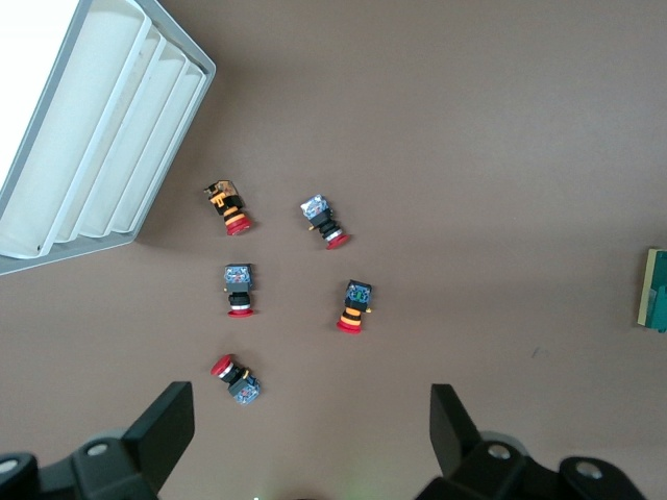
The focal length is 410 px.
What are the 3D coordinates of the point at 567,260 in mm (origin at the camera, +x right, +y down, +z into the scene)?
(357, 10, 620)

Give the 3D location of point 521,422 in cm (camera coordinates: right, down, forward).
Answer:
(30.4, 27.6, 65.9)

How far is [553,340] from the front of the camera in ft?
2.10

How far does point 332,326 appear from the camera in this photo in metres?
0.63

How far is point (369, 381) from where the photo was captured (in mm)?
645

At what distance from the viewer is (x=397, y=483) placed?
67.2cm

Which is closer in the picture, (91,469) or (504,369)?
(91,469)

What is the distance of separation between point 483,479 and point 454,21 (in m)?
0.62

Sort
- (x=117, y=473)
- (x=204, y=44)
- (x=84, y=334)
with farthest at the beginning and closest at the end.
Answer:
(x=84, y=334)
(x=204, y=44)
(x=117, y=473)

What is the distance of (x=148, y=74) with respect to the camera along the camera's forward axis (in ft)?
1.43

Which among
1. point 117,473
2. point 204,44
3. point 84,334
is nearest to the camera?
point 117,473

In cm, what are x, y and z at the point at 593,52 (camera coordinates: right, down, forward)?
(36.9, -29.0, 57.5)

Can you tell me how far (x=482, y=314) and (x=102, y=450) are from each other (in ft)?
1.97

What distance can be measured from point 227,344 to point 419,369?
12.04 inches

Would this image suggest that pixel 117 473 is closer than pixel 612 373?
Yes

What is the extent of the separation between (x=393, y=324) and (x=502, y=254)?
199 mm

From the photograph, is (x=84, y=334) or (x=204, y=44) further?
(x=84, y=334)

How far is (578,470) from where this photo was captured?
0.10m

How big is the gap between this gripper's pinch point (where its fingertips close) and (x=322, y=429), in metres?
0.54

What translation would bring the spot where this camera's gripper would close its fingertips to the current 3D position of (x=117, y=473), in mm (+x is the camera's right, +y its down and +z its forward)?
(-43, -9, -66)

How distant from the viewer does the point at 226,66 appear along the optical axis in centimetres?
57.0

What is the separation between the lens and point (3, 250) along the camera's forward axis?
0.36 m

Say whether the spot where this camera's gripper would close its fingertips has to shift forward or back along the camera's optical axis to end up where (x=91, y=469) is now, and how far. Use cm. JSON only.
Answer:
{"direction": "back", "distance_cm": 6.5}

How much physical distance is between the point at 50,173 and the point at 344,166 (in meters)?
0.36

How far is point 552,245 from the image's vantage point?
0.62m

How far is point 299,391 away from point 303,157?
0.36m

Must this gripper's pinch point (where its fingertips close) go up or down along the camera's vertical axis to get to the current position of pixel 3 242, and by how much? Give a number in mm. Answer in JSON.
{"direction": "up", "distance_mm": 73}
